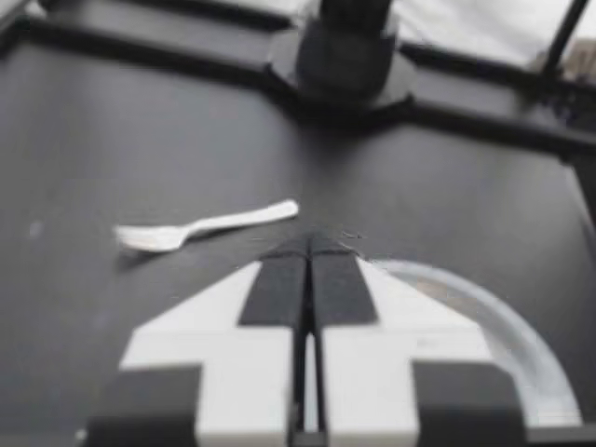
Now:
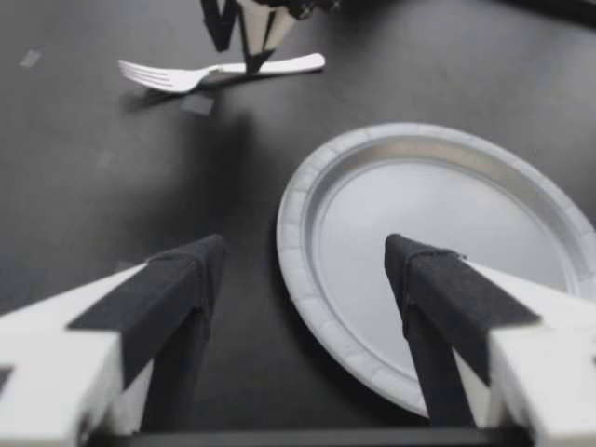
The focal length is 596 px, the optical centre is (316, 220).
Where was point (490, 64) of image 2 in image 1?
[449, 195]
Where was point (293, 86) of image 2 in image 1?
[271, 233]
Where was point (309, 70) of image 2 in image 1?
[285, 218]
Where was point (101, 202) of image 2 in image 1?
[100, 363]
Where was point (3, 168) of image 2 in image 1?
[11, 337]
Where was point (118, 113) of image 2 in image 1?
[114, 274]
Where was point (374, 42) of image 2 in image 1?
[343, 184]
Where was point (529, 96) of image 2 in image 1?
[486, 223]
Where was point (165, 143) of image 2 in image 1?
[156, 301]
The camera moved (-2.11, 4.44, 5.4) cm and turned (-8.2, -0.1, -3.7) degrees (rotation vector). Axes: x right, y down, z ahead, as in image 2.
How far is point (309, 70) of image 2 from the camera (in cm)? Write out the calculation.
In image 1: (285, 218)
Lens distortion: small
Without the rotation = (285, 218) rotated by (8.2, 0.1, 3.7) degrees = (289, 130)
Parallax in y = 130 - 70 = 60 px
Pixels from centre = 130 - 220 = -90 px
Depth = (focal length * move down - pixels from centre * move ahead) / parallax = (596 * 4.44 - (-90) * 5.4) / 60 = (2646.24 - (-486)) / 60 = 3132.24 / 60 = 52.2 cm
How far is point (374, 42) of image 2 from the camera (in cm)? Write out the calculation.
In image 1: (343, 184)
Lens distortion: small
Without the rotation = (343, 184) rotated by (8.2, 0.1, 3.7) degrees = (350, 99)
Parallax in y = 99 - 42 = 57 px
Pixels from centre = 99 - 220 = -121 px
Depth = (focal length * move down - pixels from centre * move ahead) / parallax = (596 * 4.44 - (-121) * 5.4) / 57 = (2646.24 - (-653.4)) / 57 = 3299.64 / 57 = 57.9 cm
